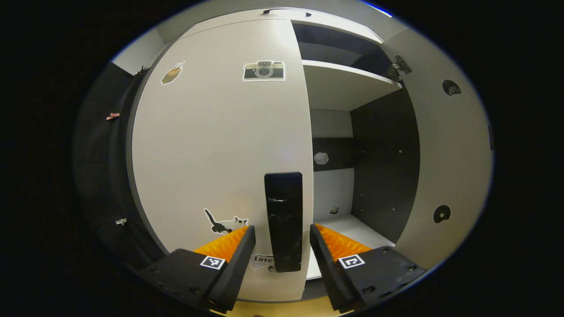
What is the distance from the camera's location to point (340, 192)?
1.560 feet

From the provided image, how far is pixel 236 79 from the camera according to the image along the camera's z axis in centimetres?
13.5

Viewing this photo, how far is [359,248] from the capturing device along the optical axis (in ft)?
0.235

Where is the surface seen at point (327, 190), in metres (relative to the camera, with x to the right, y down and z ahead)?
(0.173, 0.124, 0.481)

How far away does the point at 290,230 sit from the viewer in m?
0.116

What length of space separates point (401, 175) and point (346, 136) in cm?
27.2

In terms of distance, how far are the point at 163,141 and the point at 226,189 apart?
111 millimetres

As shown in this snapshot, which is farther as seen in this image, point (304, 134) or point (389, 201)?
point (389, 201)

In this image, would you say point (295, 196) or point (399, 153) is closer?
point (295, 196)

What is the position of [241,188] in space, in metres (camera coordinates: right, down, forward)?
(-0.040, 0.033, 0.141)

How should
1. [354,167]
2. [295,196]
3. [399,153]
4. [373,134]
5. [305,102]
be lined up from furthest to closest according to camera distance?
1. [354,167]
2. [373,134]
3. [399,153]
4. [305,102]
5. [295,196]

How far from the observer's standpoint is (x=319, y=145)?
472 millimetres

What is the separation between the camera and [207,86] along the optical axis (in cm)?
13.3

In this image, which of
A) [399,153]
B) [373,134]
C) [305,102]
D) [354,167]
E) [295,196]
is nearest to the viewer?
[295,196]

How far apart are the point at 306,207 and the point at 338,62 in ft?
1.612

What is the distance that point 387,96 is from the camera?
9.73 inches

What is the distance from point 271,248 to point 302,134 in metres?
0.161

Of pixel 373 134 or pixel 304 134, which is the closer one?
pixel 304 134

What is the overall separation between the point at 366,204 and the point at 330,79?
437 millimetres

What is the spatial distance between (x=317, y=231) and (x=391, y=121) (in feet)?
1.115

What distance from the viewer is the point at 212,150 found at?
0.137 meters

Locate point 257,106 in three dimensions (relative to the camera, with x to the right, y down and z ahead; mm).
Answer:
(-24, -64, 138)

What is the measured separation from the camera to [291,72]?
0.138 m
